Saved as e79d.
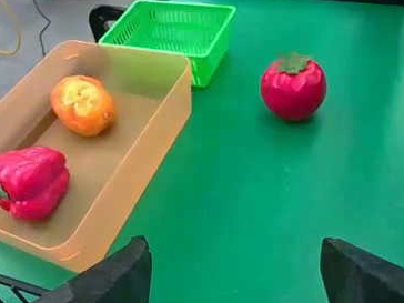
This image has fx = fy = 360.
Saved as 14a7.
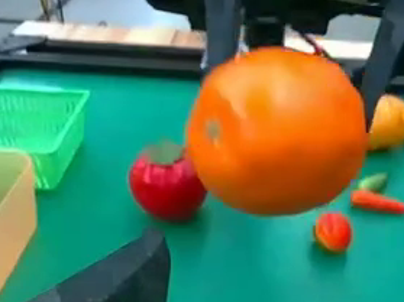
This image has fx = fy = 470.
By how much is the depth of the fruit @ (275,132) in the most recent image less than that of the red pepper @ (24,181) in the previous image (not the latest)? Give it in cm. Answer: 16.8 centimetres
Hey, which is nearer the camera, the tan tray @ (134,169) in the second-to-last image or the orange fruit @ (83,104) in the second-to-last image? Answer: the tan tray
